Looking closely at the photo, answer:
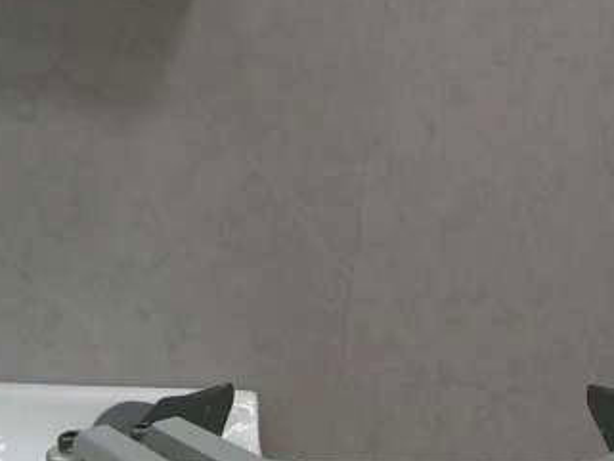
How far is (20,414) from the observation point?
65.9 centimetres

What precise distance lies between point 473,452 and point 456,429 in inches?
1.43

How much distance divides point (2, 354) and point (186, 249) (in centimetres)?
17.9

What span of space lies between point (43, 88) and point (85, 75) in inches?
1.38

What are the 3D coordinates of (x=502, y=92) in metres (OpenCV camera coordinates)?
(0.189, -0.134, 0.712)

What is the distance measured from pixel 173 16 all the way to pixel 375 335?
348 millimetres

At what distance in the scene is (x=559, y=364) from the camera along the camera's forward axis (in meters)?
0.779

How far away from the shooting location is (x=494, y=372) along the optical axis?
30.18 inches

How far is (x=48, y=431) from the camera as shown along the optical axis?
2.178ft

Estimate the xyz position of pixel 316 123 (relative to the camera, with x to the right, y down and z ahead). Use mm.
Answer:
(9, -97, 683)

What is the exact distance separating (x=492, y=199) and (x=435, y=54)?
15.4 cm

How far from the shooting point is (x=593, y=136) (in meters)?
0.739

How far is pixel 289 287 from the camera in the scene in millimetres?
707

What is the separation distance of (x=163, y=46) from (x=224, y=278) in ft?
0.689

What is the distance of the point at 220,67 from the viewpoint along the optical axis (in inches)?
25.88

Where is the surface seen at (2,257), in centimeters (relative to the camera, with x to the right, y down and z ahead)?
(-25.4, 2.2, 65.2)

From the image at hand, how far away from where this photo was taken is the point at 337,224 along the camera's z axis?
705mm

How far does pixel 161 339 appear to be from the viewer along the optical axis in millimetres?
694
